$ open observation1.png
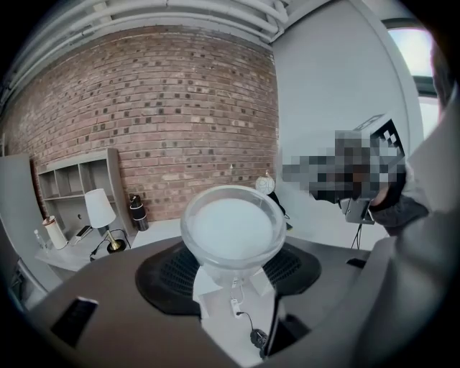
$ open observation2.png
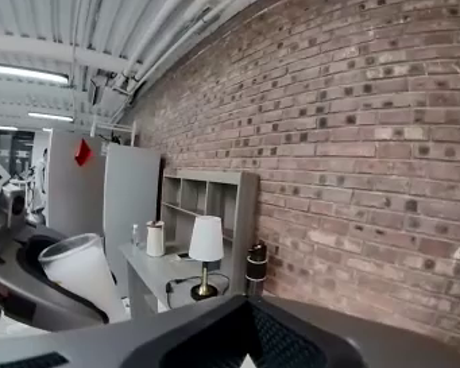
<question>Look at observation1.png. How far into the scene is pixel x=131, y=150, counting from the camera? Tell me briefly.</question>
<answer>Somewhere near 56.3 centimetres.</answer>
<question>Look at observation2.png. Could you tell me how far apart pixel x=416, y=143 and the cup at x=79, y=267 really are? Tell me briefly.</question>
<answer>~81.7 centimetres</answer>
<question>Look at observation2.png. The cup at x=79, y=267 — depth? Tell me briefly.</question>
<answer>Close to 12.8 centimetres.</answer>
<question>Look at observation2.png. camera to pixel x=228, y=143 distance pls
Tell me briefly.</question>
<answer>I'd say 123.3 centimetres.</answer>
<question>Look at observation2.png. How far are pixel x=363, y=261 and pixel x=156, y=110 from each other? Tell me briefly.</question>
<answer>About 247.8 centimetres, straight-line.</answer>
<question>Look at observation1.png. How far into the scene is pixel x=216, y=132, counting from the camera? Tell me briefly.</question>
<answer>Somewhere near 77.1 centimetres.</answer>
